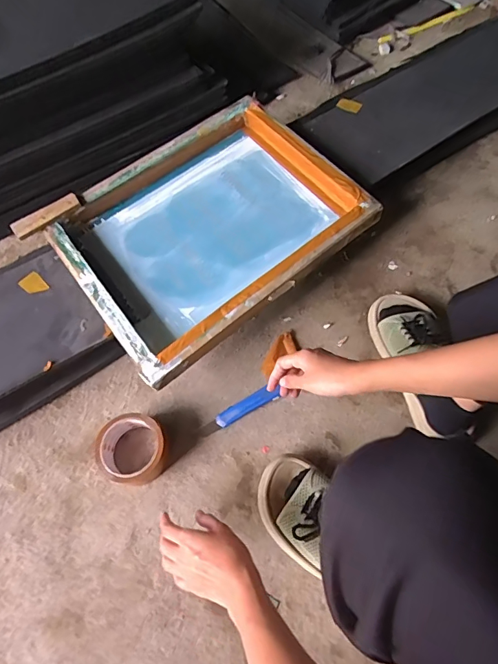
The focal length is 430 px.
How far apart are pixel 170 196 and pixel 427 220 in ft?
1.54

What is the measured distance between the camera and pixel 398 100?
34.68 inches

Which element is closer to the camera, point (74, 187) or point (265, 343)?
point (265, 343)

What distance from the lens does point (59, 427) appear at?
2.220 feet

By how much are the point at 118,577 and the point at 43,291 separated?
42.8cm

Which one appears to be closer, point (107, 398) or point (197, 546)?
point (197, 546)

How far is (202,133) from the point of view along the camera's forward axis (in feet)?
2.49

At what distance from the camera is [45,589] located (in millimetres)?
588

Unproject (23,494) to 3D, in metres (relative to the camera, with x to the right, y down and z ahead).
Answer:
(-0.324, 0.233, 0.641)

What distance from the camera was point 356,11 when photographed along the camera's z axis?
0.94 meters

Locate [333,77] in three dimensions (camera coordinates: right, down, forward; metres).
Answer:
(0.185, -0.557, 0.922)

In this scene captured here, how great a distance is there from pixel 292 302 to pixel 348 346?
119 mm

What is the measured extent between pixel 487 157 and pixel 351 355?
515 millimetres

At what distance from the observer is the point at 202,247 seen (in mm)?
705

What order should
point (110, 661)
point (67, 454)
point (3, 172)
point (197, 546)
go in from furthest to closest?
1. point (3, 172)
2. point (67, 454)
3. point (110, 661)
4. point (197, 546)

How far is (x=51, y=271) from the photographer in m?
0.71

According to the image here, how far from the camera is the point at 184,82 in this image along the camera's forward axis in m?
0.79

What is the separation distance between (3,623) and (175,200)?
0.65 meters

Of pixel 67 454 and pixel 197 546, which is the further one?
pixel 67 454

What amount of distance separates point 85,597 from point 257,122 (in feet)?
2.59

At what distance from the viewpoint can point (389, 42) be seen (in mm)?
977

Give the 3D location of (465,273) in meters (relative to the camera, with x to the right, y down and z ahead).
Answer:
(0.376, -0.101, 0.739)

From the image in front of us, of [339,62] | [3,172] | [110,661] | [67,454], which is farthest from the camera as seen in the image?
[339,62]
